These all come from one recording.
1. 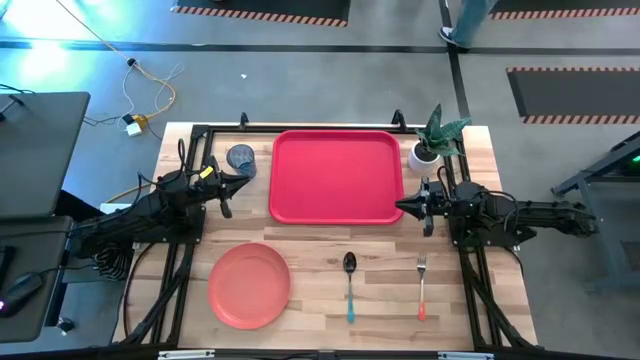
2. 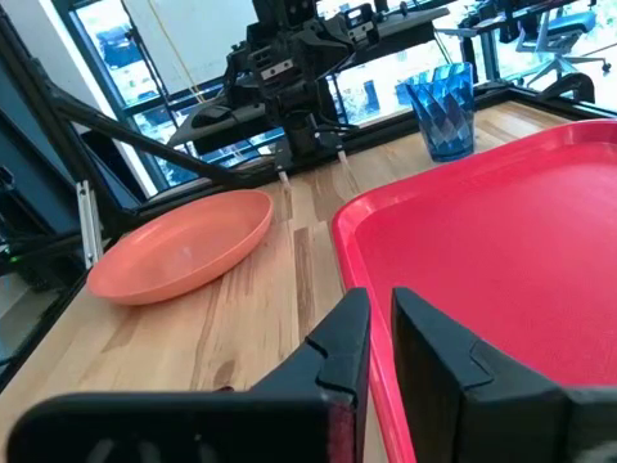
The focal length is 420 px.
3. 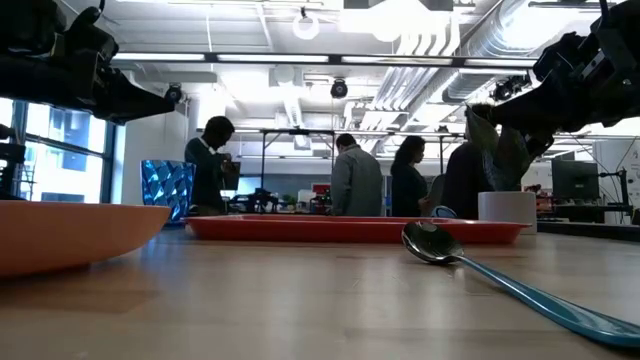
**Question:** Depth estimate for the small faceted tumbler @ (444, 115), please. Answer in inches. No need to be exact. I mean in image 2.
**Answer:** ~21 in

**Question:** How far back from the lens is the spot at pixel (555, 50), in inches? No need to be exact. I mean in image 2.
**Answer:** ~125 in

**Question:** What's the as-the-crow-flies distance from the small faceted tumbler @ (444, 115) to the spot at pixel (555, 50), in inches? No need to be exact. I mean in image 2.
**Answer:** ~135 in

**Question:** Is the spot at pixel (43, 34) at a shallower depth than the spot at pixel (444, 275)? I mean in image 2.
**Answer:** no

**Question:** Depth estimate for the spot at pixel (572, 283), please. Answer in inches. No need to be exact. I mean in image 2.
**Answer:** ~11 in

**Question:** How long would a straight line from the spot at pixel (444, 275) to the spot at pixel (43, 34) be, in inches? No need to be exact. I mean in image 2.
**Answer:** ~142 in

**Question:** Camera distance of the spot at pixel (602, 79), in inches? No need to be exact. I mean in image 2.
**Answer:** ~117 in

